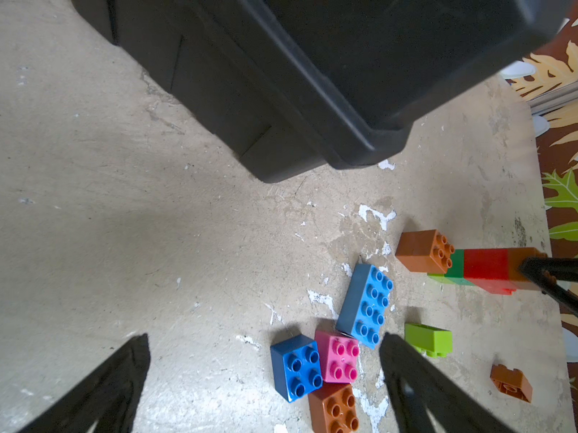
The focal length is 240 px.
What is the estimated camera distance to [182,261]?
0.164 meters

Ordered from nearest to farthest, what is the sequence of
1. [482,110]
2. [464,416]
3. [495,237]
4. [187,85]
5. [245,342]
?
[464,416]
[187,85]
[245,342]
[495,237]
[482,110]

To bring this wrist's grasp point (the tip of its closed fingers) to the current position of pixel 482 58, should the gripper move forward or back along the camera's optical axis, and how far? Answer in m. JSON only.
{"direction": "back", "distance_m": 0.018}

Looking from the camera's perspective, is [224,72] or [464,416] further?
[224,72]

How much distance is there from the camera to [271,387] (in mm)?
189

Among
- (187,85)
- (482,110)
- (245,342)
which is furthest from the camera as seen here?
(482,110)

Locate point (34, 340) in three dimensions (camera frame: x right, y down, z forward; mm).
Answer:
(-136, 62, 118)

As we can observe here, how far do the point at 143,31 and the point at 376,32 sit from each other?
131 millimetres

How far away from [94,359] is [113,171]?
10.6 cm

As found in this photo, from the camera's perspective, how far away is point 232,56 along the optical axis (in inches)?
3.98

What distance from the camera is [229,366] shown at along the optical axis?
17.3cm

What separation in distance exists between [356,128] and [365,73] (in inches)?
0.78

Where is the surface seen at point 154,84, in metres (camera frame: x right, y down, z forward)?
(-0.099, -0.090, 0.168)

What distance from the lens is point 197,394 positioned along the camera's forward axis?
15.9 centimetres

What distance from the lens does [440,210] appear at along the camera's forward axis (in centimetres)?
35.7

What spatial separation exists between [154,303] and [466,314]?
0.394m

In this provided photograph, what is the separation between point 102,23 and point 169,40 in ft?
0.187

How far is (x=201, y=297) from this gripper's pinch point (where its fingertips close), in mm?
91

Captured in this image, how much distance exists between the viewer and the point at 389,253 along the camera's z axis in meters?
0.286

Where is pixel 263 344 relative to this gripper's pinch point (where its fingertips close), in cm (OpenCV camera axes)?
(-1.2, 4.4, 9.4)

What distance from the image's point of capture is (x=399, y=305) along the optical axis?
283 mm

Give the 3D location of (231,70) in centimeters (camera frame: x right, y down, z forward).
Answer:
(-2.9, -6.9, 11.9)

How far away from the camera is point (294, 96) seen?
0.103m

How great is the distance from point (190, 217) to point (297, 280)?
10.3cm

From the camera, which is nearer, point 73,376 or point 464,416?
point 464,416

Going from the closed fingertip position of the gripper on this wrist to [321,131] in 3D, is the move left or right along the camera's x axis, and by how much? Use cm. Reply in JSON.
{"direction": "right", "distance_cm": 2.3}

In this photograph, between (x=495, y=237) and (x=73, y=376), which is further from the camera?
(x=495, y=237)
